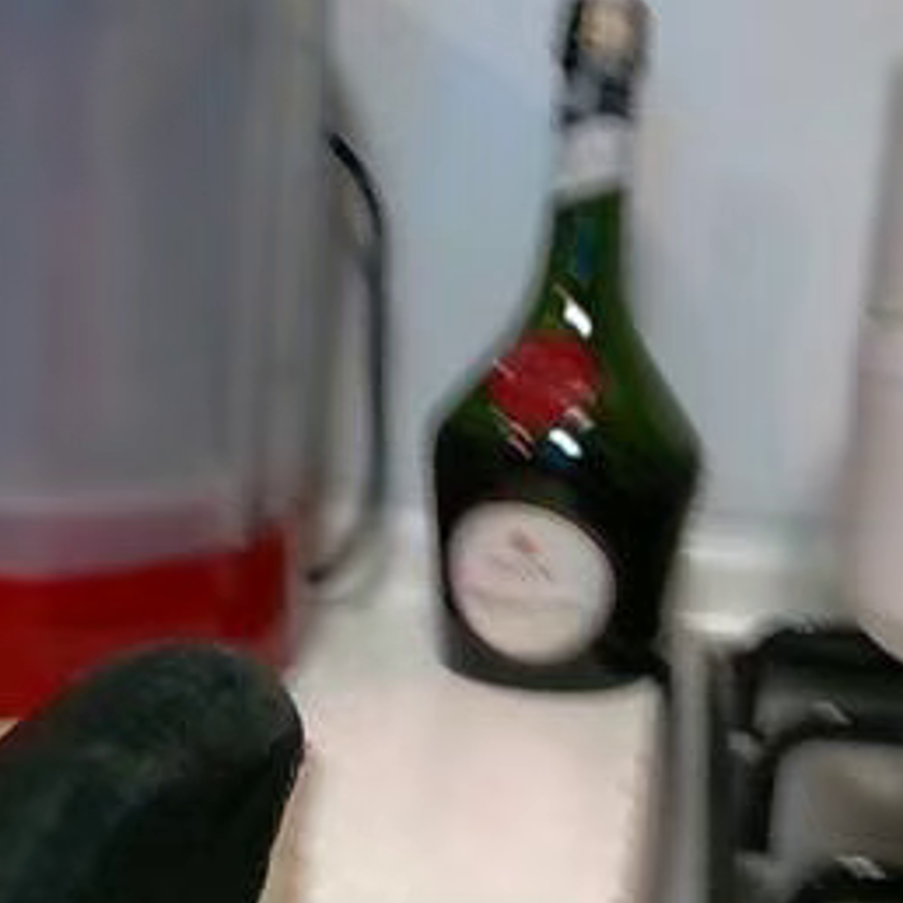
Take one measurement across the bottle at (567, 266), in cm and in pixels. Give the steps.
Physical size ≈ 22.8 cm
Endpoints: (567, 15), (567, 687)
Size in the image = 687 - 15 = 672 px
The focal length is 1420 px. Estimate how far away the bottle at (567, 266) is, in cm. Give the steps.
Depth = focal length × physical size / size in the image = 1420 × 22.8 / 672 = 48.2 cm
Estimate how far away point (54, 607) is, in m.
0.384
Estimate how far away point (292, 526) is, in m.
0.493
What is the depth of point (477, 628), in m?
0.487
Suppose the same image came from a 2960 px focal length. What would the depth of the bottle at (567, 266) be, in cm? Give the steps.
Depth = focal length × physical size / size in the image = 2960 × 22.8 / 672 = 100.4 cm
